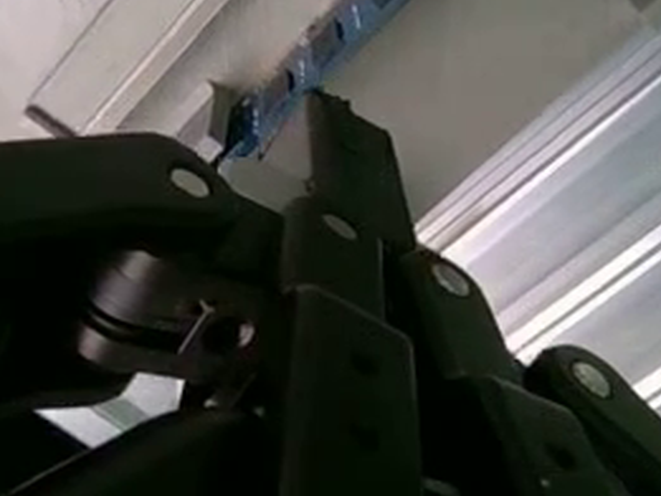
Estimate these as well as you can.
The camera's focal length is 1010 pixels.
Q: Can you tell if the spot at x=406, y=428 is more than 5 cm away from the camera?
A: Yes.
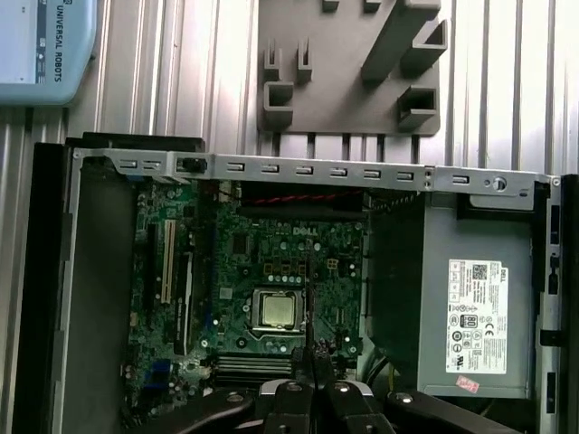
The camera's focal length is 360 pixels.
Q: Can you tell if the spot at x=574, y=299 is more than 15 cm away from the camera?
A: Yes.
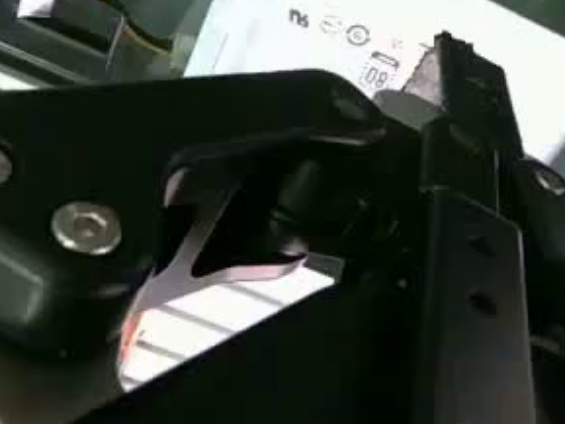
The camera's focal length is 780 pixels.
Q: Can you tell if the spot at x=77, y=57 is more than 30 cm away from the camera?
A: No.
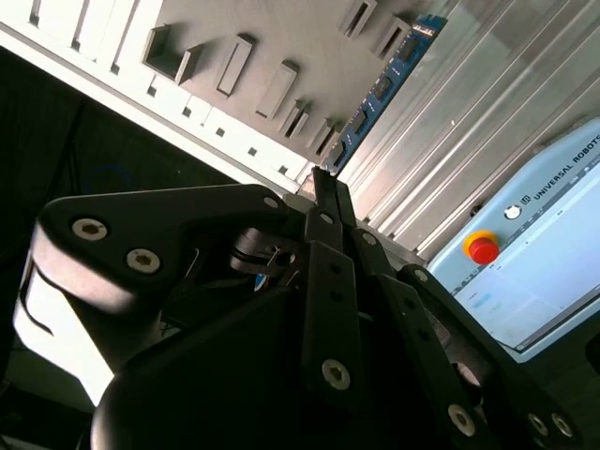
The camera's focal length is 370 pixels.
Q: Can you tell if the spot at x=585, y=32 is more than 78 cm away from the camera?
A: No.
